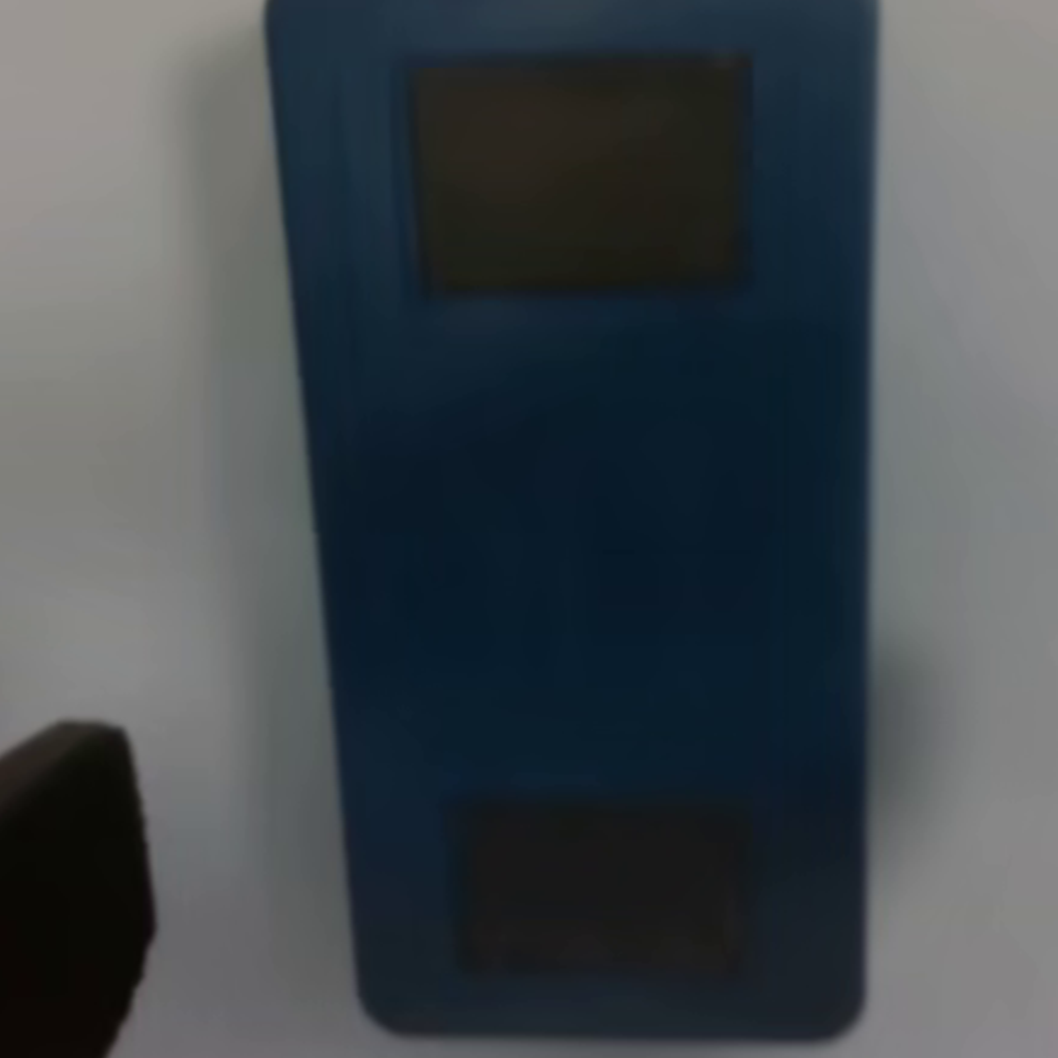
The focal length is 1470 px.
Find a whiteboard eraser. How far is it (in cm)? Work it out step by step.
Position in the image: (577, 497)
Edge pixels: (313, 489), (867, 489)
Size in the image = 867 - 313 = 554 px
Actual size ~ 4.9 cm
Distance = focal length * actual size / size in the image = 1470 * 4.9 / 554 = 13.0 cm
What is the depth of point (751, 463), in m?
0.127
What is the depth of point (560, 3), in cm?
11.9
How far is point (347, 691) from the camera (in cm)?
13.6
